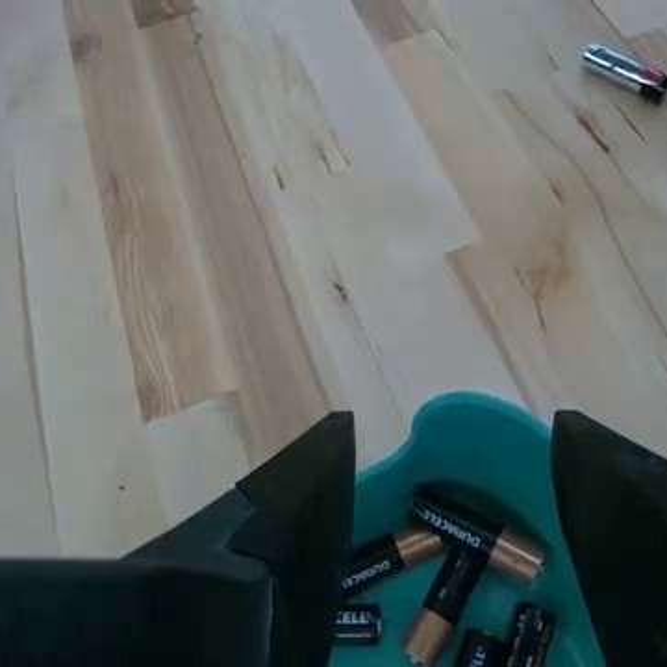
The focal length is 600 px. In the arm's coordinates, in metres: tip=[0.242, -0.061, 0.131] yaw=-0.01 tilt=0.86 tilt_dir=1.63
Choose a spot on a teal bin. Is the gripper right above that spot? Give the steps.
Teal bin: at (467, 425)
Where the gripper would land: (451, 548)
Offset right in the image ≈ 0.006 m
Offset up in the image ≈ 0.028 m
Image right, in the arm's axes = (cos(yaw), sin(yaw)) = (cos(-0.01), sin(-0.01)) = (1.000, -0.010)
Image up, in the arm's axes = (-sin(yaw), cos(yaw)) = (0.010, 1.000)
Move = offset right × image right + offset up × image up = 0.006 × (1.000, -0.010) + 0.028 × (0.010, 1.000) = (0.006, 0.028) m
Target = tip + move = (0.242, -0.061) + (0.006, 0.028) = (0.248, -0.033) m
Length of the move = √(0.006² + 0.028²) = 0.029 m
Lined up (within 0.02 m)? 0.029 ≥ 0.02, so no
